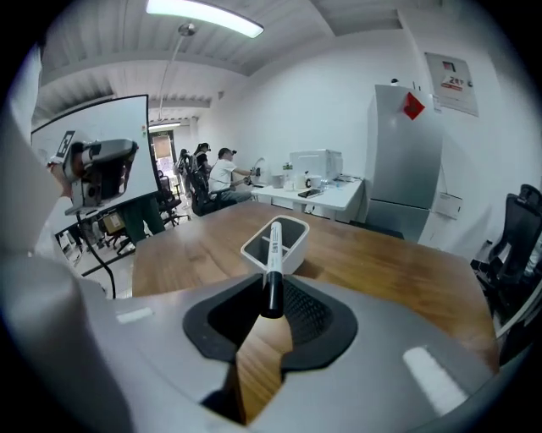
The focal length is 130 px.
Query: Does point (262, 173) sit beyond the 140 cm mark from the camera? Answer yes or no.
Result: yes
Query: is the camera less than 400 cm away from point (252, 117)
Answer yes or no.
Result: yes
Query: What is the distance between the camera and point (257, 179)? A rough figure will do.
Result: 244 cm
Query: Need the farther of point (263, 179) and point (197, 183) from the camera.
Result: point (263, 179)
Query: Estimate how far from the lens point (367, 149) is. A rough figure will do.
Result: 111 cm
Query: Camera-to-point (379, 252) range? A rough figure will do.
Result: 28 cm
